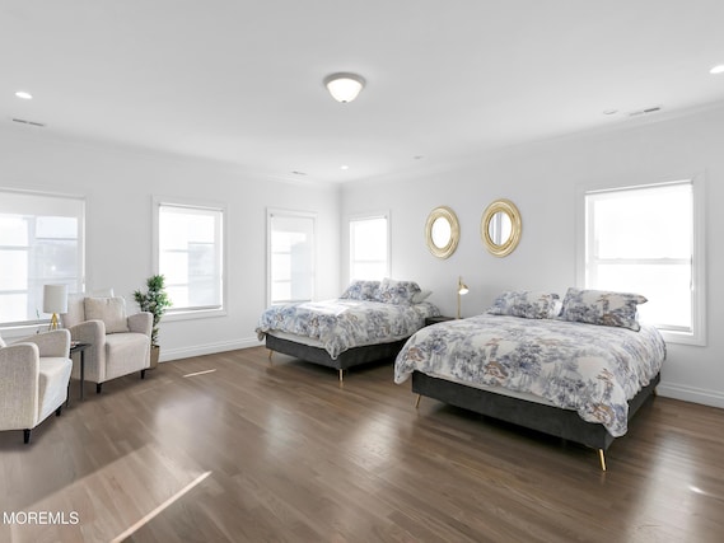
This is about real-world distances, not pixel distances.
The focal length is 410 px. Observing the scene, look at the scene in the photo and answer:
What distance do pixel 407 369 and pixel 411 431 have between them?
0.57m

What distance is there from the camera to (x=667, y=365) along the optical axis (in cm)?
394

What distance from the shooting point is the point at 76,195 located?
15.0ft

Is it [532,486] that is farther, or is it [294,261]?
[294,261]

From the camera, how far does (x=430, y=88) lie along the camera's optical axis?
10.7 feet

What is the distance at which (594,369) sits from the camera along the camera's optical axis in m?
2.58

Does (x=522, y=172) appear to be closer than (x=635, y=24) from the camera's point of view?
No

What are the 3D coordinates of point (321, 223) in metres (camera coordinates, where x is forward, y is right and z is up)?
(6.95, -0.70, 0.83)

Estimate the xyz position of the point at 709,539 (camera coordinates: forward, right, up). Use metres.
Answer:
(1.92, 1.62, -1.25)

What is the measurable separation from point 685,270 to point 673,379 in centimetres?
105

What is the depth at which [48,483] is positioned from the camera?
234 cm

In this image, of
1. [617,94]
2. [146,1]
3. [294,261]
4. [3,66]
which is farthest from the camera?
[294,261]

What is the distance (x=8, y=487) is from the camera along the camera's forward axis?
7.55ft

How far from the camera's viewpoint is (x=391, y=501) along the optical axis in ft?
7.23

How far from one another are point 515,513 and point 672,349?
2853 millimetres

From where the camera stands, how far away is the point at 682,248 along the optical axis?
393 centimetres

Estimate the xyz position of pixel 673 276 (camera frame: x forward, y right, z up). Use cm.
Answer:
(398, 302, -5)

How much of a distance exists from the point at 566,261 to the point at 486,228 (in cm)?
106

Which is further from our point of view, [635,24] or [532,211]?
[532,211]

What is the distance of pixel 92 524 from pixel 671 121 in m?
5.34

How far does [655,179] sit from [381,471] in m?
3.73

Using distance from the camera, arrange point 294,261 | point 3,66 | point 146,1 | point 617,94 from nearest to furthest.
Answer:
point 146,1
point 3,66
point 617,94
point 294,261

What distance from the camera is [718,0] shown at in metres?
2.18
